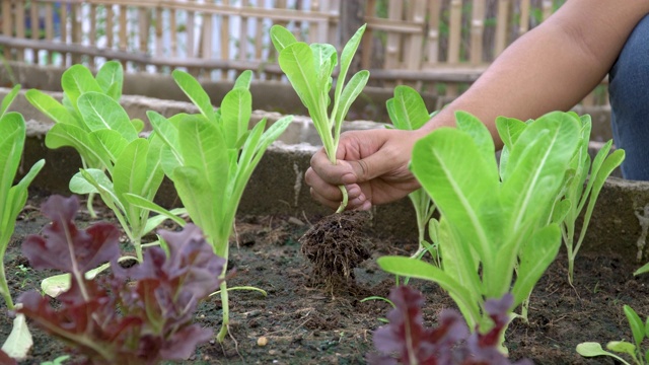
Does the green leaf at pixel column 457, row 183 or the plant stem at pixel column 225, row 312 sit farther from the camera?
plant stem
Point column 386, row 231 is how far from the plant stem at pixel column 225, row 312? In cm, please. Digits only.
42.3
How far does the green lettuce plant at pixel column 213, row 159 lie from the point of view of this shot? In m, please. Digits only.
0.822
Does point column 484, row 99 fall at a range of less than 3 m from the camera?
yes
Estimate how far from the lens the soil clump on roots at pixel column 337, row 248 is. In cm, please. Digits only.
98.4
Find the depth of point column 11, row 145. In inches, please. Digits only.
34.0
